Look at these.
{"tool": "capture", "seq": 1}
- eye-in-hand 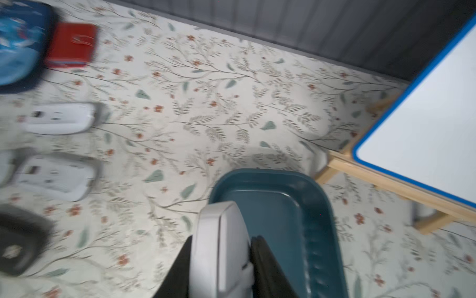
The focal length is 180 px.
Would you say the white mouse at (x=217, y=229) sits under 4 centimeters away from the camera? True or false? False
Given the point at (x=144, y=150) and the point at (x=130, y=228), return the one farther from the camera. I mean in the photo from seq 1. the point at (x=144, y=150)
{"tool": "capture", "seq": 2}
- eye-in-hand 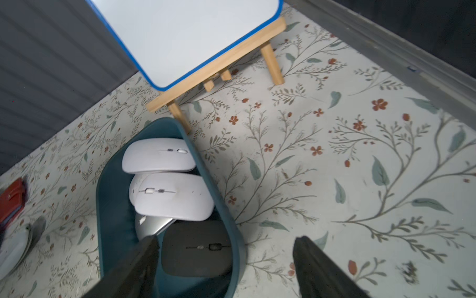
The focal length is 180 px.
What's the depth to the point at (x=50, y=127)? Its depth is about 52.0 centimeters.
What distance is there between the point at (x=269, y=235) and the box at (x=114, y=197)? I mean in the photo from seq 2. Approximately 24.7 centimeters.
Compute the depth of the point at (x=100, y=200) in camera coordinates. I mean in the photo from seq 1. About 26.6 centimeters from the camera.
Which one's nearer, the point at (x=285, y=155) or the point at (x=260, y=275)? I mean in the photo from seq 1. The point at (x=260, y=275) is closer.
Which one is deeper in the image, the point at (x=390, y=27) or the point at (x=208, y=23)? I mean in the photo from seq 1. Probably the point at (x=208, y=23).
